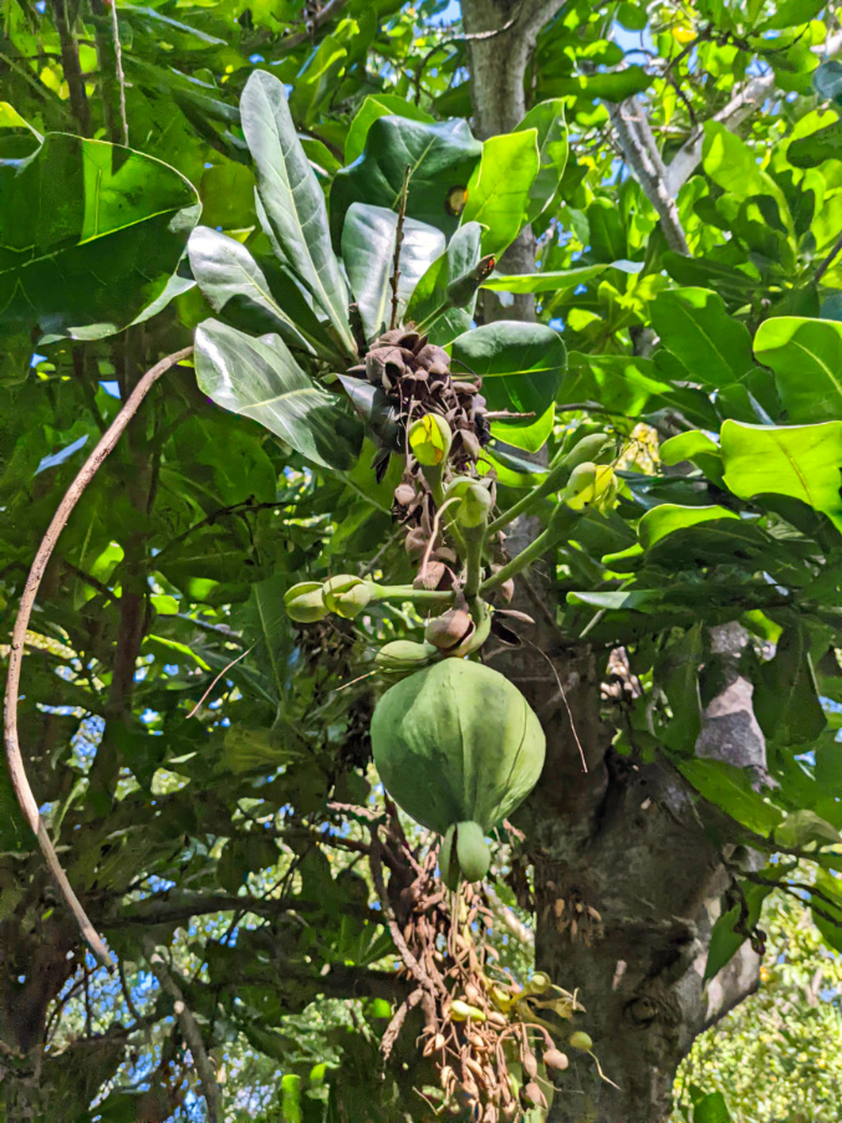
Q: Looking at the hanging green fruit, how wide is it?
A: 84 mm.
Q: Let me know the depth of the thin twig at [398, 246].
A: 713 mm.
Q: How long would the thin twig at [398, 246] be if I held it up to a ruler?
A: 99 mm.
